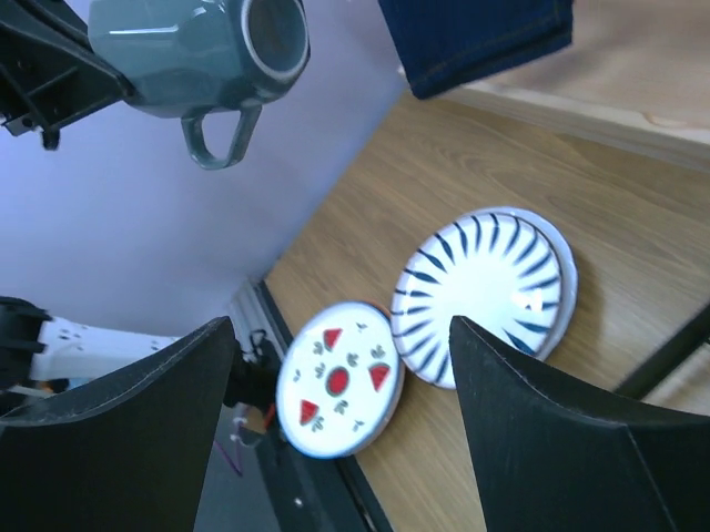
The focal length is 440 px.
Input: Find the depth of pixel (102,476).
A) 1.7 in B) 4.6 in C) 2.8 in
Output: C
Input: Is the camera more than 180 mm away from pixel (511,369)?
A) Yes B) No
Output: B
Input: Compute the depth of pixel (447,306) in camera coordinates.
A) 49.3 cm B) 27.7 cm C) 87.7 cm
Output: A
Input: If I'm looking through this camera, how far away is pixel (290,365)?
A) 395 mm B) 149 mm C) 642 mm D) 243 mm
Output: C
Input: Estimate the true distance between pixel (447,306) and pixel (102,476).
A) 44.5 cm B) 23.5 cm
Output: A
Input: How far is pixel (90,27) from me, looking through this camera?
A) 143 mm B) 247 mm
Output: B
